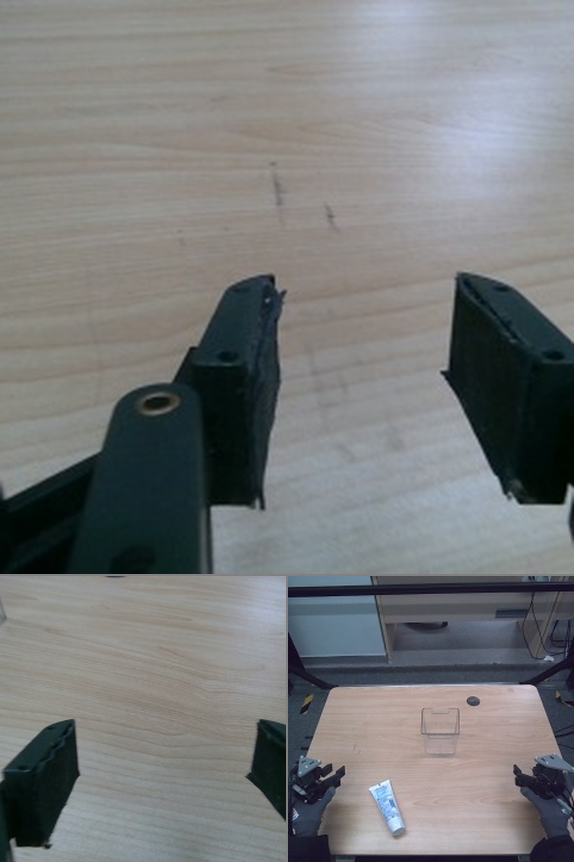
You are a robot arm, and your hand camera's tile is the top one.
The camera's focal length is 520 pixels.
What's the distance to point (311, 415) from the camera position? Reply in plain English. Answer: Looks like 17.5cm.
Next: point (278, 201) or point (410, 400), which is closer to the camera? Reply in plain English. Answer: I'd say point (410, 400).
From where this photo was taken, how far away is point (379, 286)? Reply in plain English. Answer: Maybe 20.9cm.
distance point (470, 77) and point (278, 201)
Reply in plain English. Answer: Best guess: 16.3cm.
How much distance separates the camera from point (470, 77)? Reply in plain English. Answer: Approximately 31.0cm.
